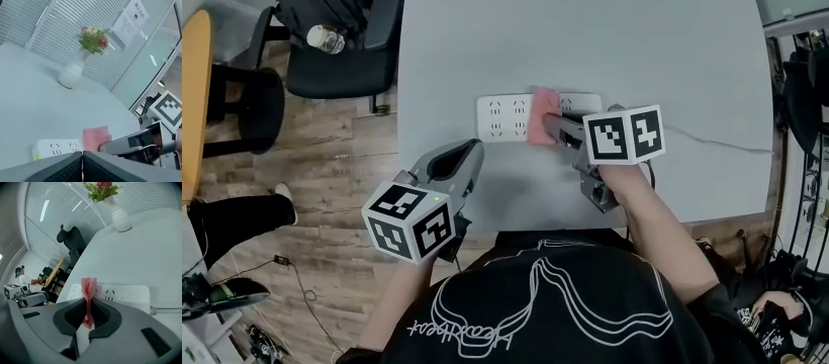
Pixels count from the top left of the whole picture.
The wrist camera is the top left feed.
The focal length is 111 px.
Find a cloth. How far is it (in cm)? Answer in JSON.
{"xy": [96, 136], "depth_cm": 22.0}
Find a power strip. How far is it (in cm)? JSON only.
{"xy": [58, 147], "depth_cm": 18.4}
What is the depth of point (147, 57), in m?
1.632
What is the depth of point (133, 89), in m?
1.902
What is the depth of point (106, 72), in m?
1.324
